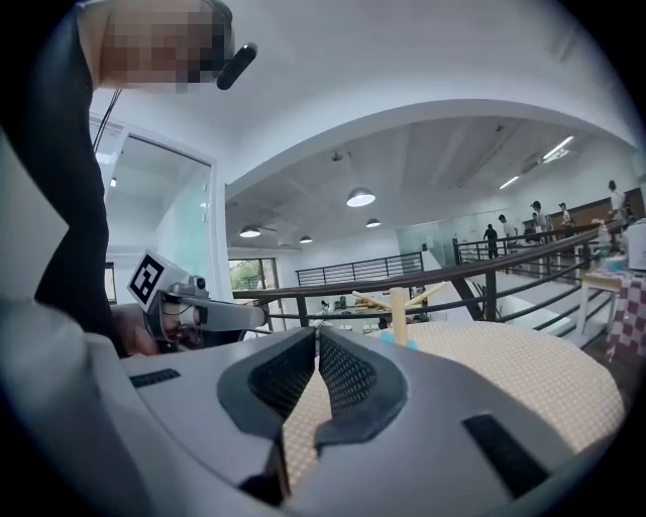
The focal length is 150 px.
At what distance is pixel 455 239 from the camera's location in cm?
488.9

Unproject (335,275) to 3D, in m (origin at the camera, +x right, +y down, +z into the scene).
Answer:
(0.748, 0.947, 7.037)

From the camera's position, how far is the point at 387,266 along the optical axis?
6.140m

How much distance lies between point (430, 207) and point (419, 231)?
1.081m

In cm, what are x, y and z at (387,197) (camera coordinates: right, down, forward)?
(267.5, -227.6, 555.1)

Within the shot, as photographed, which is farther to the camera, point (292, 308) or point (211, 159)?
point (292, 308)

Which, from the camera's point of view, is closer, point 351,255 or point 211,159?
point 211,159

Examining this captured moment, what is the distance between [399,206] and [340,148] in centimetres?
411.8

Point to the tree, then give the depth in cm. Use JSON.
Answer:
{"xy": [397, 311], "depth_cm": 21.7}

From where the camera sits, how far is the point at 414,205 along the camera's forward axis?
17.697ft

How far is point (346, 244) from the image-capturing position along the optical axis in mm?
6765

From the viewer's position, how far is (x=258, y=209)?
485.2cm

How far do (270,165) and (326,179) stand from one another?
316.1cm

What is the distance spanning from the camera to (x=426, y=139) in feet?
9.025

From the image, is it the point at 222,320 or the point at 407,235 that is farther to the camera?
the point at 407,235

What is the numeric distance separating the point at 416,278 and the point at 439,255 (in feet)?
20.383

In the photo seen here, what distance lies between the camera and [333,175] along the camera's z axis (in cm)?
394.8

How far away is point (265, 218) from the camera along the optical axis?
504.4 cm
